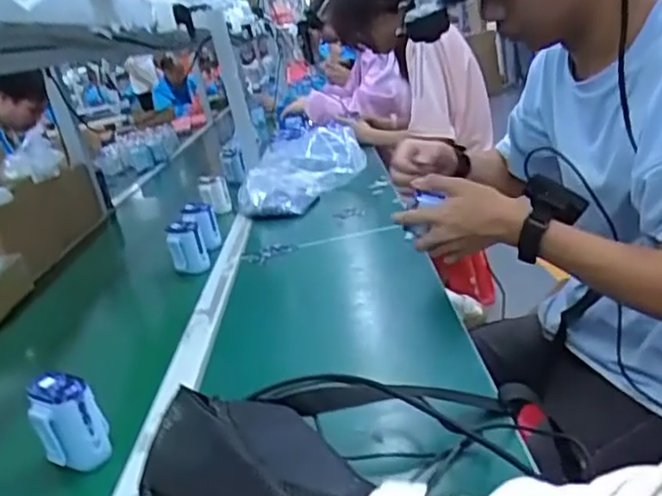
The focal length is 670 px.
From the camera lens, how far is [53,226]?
1455 millimetres

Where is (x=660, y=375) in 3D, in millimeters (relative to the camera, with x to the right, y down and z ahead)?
(393, 152, 811)

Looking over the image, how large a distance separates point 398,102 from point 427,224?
1508 millimetres

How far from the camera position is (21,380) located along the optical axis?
1.130 metres

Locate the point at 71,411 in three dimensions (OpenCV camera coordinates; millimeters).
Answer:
(-239, 150, 602)

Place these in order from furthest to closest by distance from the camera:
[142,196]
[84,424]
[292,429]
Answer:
[142,196], [84,424], [292,429]

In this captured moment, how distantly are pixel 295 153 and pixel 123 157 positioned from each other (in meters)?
1.227

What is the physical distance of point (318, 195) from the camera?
140.8 cm

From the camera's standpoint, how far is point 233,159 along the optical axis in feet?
5.887

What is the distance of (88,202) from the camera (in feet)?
5.512

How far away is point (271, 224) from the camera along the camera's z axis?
1352 millimetres

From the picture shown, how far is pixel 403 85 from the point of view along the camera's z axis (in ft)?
7.145

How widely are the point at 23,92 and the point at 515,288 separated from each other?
6.209 feet

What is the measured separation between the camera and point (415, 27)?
0.776m

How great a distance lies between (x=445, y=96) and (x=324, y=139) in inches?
19.23

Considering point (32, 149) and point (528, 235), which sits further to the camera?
point (32, 149)

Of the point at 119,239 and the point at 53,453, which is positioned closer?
the point at 53,453

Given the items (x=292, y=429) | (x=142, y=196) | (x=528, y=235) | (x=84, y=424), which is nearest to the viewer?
(x=292, y=429)

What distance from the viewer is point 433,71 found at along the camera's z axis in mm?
1696

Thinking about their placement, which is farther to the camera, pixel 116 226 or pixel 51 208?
pixel 116 226

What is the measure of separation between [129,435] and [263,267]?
21.02 inches

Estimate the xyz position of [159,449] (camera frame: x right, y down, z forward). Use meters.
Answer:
(-0.122, 0.144, 0.469)

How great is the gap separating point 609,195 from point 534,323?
34.9 centimetres
